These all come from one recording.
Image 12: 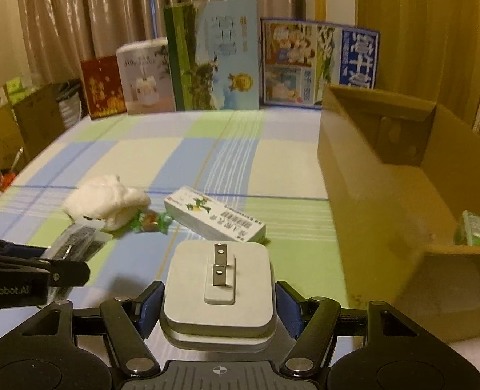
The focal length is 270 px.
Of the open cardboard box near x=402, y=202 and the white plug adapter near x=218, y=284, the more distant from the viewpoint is the open cardboard box.
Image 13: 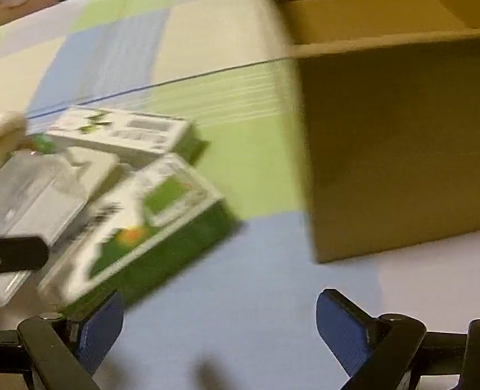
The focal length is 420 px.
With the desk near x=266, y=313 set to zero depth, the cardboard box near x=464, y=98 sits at -6.8 cm.
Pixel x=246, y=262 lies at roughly 24.1 cm from the camera.
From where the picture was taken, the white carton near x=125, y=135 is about 29.9 cm away.
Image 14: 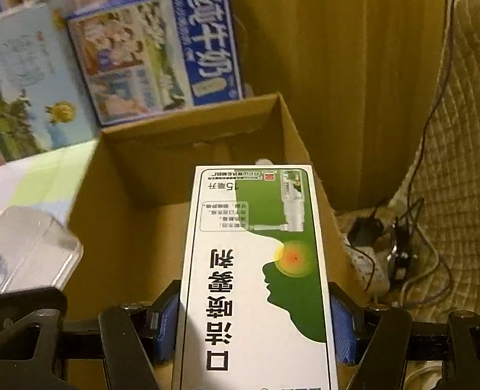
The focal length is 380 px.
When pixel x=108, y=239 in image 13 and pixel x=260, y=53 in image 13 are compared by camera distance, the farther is pixel x=260, y=53 in image 13.
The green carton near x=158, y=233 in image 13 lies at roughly 22.6 cm from the camera.
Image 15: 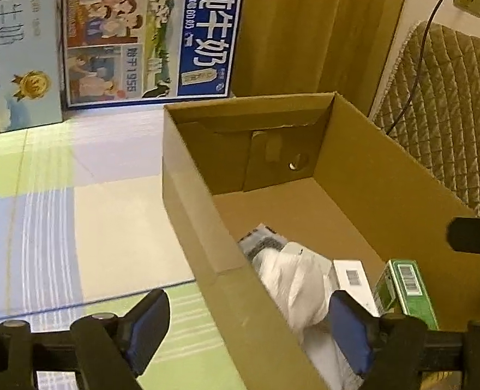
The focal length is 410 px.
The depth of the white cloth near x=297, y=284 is 28.4 cm.
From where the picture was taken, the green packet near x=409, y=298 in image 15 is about 33.3 cm away.
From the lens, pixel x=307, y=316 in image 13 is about 21.1 cm away.
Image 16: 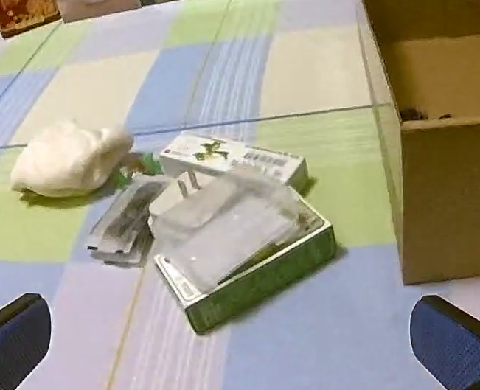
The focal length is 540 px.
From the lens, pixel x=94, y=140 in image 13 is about 30.5 cm away.
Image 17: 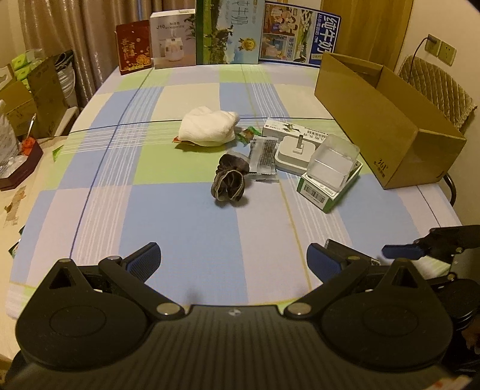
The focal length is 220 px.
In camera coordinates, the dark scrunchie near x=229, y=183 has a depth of 27.0 cm.
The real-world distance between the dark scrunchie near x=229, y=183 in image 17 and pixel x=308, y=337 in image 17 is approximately 23.0 cm.
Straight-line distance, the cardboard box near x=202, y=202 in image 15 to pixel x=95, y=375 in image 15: 24.5 cm.
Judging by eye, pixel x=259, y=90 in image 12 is 61.5 cm from the camera.
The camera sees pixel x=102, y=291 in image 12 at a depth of 24.2 cm.
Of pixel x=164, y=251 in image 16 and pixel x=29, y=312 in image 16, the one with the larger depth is pixel x=164, y=251 in image 16.
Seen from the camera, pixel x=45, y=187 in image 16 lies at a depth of 48.0 cm.
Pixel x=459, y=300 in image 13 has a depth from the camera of 19.8 cm.
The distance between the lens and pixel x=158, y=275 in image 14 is 41.9 cm.
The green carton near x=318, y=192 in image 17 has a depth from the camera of 28.6 cm.
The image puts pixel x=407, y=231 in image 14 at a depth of 70.7 cm.
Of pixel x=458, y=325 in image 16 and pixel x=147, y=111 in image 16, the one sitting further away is pixel x=147, y=111 in image 16.
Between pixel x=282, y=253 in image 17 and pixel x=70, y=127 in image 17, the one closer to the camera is pixel x=282, y=253 in image 17.
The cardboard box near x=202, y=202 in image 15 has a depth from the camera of 31.4 cm.
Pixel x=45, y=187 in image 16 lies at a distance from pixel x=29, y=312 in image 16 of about 39.5 cm.
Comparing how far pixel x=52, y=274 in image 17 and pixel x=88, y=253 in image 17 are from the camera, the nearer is pixel x=52, y=274 in image 17.
